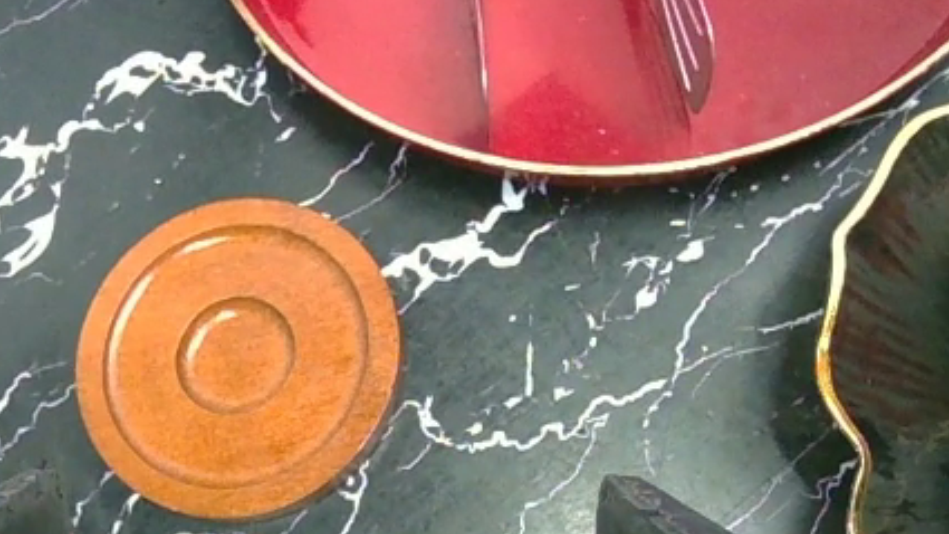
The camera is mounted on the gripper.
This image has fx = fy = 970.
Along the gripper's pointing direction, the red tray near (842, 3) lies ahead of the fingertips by 22.5 centimetres.
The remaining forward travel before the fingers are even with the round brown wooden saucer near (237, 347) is 13.3 centimetres.
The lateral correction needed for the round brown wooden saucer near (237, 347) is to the left.
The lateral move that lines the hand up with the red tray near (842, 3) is 17.1 centimetres to the right.
